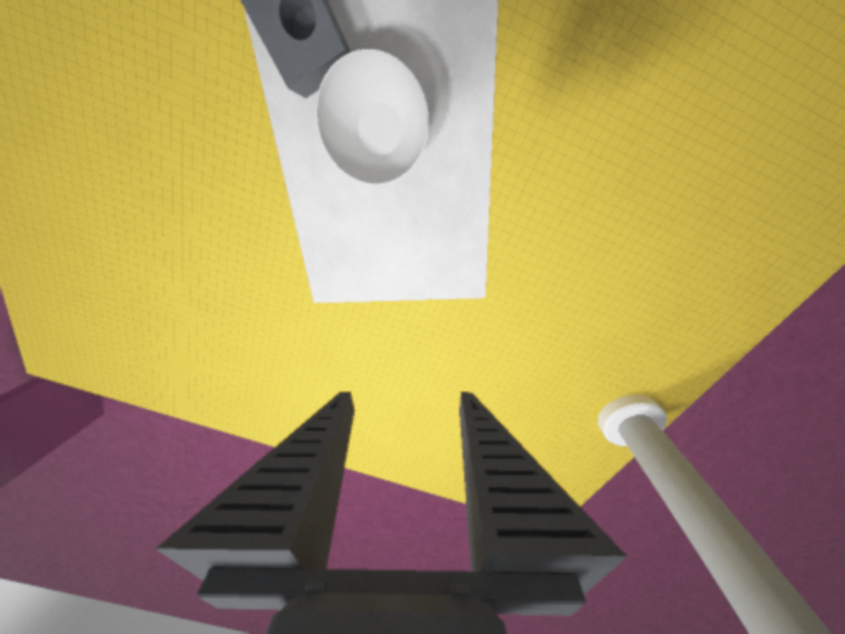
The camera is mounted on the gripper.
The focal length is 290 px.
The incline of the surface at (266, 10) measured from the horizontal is 0°.
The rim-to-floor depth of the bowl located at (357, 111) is 1.6 inches.
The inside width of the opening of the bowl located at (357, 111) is 4.0 inches.
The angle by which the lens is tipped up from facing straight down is 27°.
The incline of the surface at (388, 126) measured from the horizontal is 0°.
